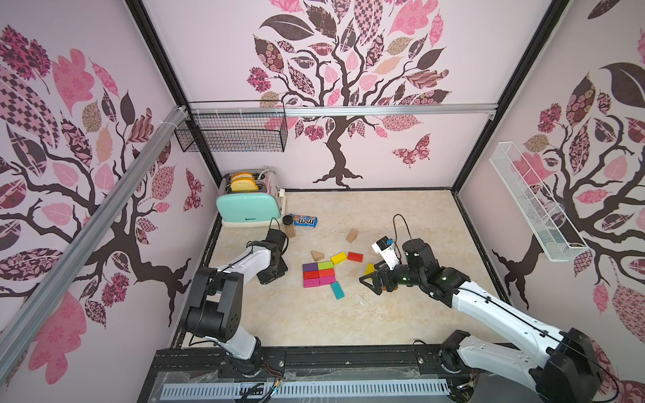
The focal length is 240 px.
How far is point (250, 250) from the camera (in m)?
0.640
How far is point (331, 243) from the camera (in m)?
1.036
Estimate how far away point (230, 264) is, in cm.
54.3
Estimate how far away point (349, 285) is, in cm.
91.4
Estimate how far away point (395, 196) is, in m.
1.213
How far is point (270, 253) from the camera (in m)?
0.671
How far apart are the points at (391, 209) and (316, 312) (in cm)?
57.9
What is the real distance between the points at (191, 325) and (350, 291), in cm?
56.5
